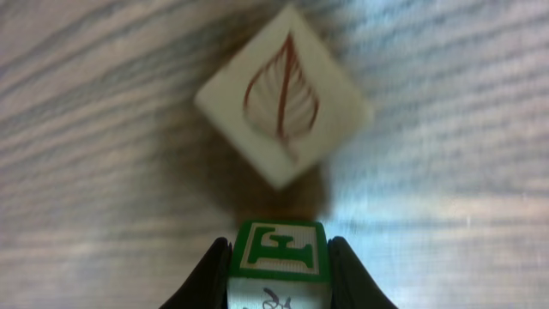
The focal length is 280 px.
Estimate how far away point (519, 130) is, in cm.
8.8
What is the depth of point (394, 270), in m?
0.11
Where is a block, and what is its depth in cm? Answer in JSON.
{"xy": [279, 270], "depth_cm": 7.7}
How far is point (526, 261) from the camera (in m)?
0.11
